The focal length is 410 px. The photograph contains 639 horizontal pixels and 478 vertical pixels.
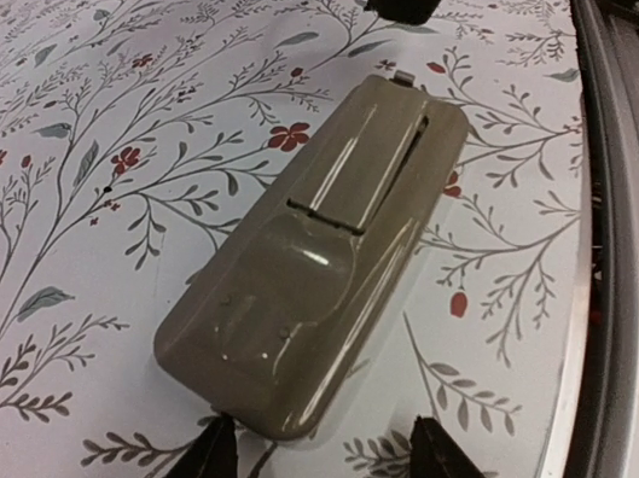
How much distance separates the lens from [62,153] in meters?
0.174

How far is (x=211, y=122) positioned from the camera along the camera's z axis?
0.175 metres

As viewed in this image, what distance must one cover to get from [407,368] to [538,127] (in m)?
0.125

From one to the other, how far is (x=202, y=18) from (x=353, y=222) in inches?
8.30

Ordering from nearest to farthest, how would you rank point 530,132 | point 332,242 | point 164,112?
point 332,242 → point 530,132 → point 164,112

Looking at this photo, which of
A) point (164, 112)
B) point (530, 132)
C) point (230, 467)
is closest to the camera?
point (230, 467)

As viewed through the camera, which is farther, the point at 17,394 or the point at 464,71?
the point at 464,71

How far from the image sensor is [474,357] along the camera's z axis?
11.1cm

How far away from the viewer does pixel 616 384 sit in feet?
0.340

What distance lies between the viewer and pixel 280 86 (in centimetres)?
18.7

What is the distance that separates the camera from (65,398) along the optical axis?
0.109 m

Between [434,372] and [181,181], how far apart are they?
116 millimetres

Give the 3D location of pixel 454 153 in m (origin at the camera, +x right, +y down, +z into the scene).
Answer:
(0.045, -0.028, 0.131)

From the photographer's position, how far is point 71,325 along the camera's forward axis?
0.403 feet

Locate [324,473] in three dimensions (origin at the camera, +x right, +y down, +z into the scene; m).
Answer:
(0.001, 0.061, 0.096)

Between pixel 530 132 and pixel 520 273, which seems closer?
pixel 520 273

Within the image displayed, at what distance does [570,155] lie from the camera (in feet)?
0.502

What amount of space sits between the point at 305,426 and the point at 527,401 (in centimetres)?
6.4

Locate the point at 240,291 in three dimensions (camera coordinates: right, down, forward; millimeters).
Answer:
(-19, 13, 100)

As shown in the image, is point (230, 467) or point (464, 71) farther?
point (464, 71)

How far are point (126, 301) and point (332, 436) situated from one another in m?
0.080

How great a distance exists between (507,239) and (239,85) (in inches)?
5.57

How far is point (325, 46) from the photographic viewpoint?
0.675 feet
